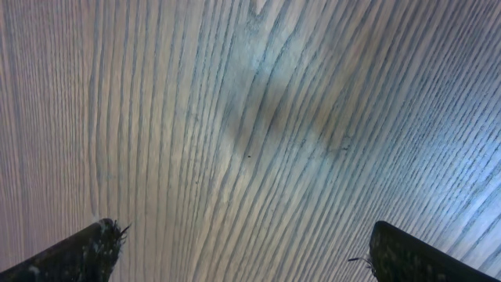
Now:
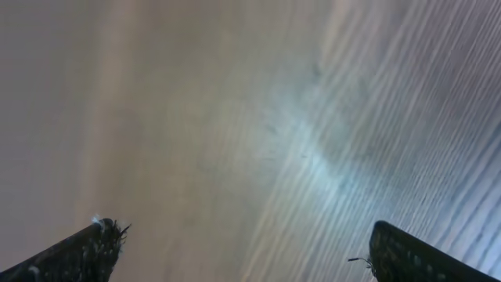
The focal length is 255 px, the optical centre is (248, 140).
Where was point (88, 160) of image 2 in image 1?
out of view
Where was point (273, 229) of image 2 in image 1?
[211, 254]
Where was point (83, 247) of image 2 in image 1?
on the gripper
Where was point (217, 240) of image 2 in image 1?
[138, 268]
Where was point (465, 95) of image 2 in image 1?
out of view
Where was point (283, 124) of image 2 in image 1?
[201, 102]
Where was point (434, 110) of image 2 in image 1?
[457, 64]
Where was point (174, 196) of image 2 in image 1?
[63, 217]
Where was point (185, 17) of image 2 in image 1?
out of view
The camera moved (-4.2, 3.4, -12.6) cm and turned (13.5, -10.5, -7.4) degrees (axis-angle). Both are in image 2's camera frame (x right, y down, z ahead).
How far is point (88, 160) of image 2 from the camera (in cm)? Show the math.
In image 1: out of view, so can't triangulate
Depth ~ 49.4 cm
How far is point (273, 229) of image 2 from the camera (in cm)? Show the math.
In image 1: (211, 254)
Lens distortion: small
With the camera's turn undone = (211, 254) rotated by (-13.5, 10.5, 7.4) degrees = (236, 330)
Parallax in y = 330 - 229 = 101 px
Pixels from centre = 330 - 140 = 190 px
Depth = (focal length * move down - pixels from centre * move ahead) / parallax = (255 * 3.4 - 190 * (-12.6)) / 101 = (867 - (-2394)) / 101 = 3261 / 101 = 32.3 cm
